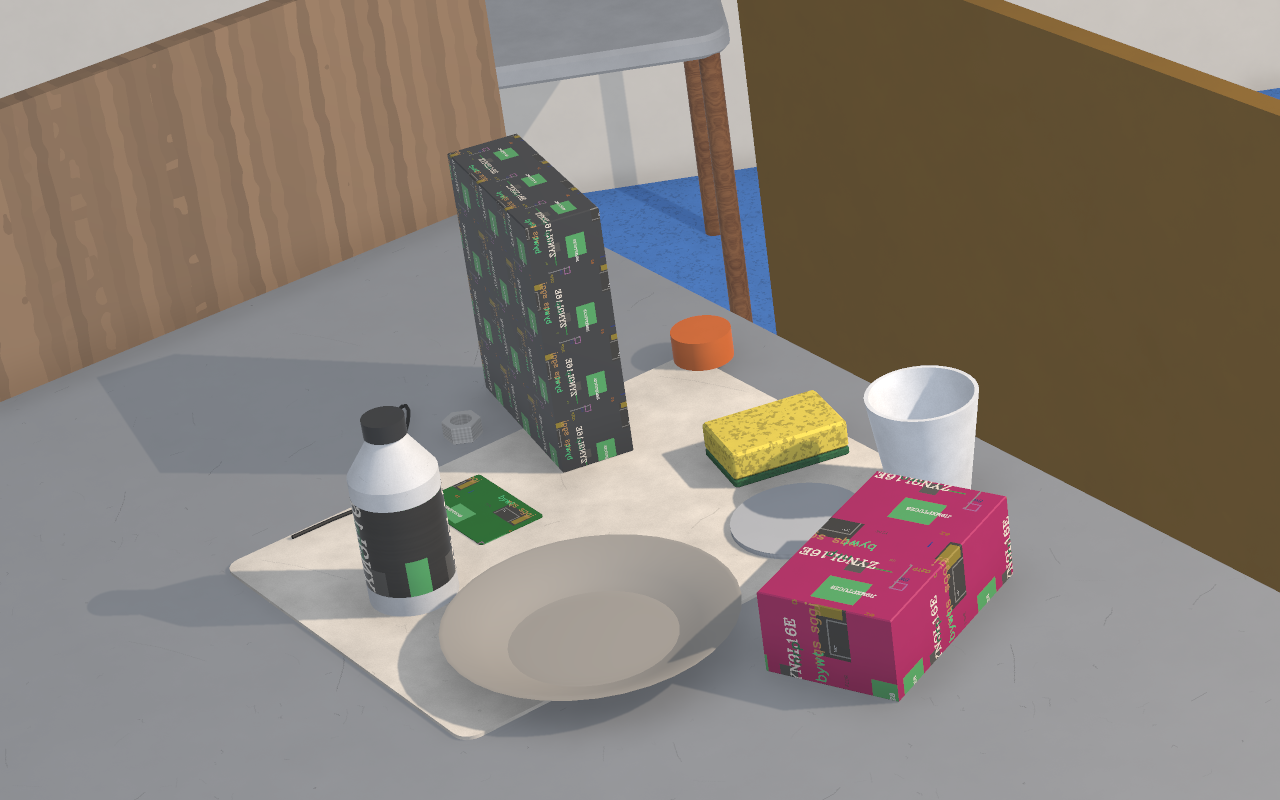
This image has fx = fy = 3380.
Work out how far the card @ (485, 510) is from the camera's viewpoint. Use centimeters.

The card @ (485, 510) is at a depth of 241 cm.

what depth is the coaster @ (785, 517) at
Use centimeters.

The coaster @ (785, 517) has a depth from the camera of 234 cm.

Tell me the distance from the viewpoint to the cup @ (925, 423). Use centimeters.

The distance from the camera to the cup @ (925, 423) comes out to 228 cm.

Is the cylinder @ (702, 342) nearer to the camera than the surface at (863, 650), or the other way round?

For the surface at (863, 650) versus the cylinder @ (702, 342), closer to the camera is the surface at (863, 650).

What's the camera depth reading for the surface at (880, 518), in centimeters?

The surface at (880, 518) appears at a camera distance of 222 cm.

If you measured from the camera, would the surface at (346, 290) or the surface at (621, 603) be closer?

Comparing the surface at (346, 290) with the surface at (621, 603), the nearer to the camera is the surface at (621, 603).

